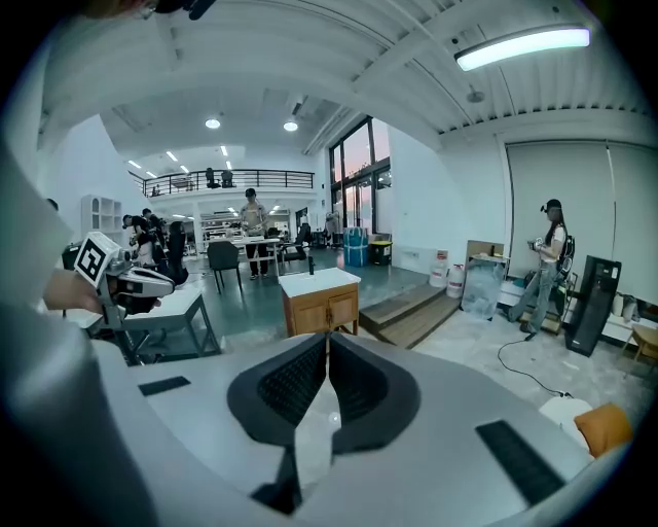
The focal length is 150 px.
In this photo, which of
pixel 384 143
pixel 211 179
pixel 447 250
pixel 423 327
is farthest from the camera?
pixel 211 179

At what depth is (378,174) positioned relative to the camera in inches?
162.68

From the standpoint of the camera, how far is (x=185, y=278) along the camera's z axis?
1768 mm

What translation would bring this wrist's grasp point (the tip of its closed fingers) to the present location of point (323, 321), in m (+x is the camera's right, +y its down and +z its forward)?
(-0.047, 0.422, 1.058)

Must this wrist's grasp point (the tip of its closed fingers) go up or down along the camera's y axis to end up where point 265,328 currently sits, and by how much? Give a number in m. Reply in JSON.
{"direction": "down", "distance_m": 0.610}

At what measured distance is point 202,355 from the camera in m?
0.807

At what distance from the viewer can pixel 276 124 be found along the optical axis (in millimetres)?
4907

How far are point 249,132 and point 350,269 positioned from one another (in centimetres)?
687.0

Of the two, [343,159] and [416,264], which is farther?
[343,159]

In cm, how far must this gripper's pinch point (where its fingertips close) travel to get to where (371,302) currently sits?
196.8

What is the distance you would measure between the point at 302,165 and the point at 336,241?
168.16 inches

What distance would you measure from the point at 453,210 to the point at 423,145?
4.867 ft

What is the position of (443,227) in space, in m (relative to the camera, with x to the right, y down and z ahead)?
(2.065, -0.588, 2.470)

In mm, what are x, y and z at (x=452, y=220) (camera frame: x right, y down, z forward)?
(2145, -691, 2296)

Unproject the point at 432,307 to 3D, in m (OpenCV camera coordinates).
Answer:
(1.411, 0.651, 1.903)

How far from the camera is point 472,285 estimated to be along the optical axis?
1.713m

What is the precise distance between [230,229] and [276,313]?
6644 millimetres

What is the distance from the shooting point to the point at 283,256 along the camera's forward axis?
8.116 feet

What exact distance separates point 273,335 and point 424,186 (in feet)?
11.461

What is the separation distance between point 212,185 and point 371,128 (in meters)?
6.790

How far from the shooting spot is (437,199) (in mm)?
2488

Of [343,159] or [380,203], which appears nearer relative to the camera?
[380,203]

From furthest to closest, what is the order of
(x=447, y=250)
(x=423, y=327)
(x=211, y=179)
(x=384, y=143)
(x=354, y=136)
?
(x=211, y=179)
(x=354, y=136)
(x=384, y=143)
(x=447, y=250)
(x=423, y=327)

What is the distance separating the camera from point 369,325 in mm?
1663

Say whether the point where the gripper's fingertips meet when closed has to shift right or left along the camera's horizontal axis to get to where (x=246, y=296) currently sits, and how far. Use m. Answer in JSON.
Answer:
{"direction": "left", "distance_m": 1.208}

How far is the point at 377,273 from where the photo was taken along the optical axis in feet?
9.853

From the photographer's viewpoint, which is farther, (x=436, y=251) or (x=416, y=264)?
(x=416, y=264)
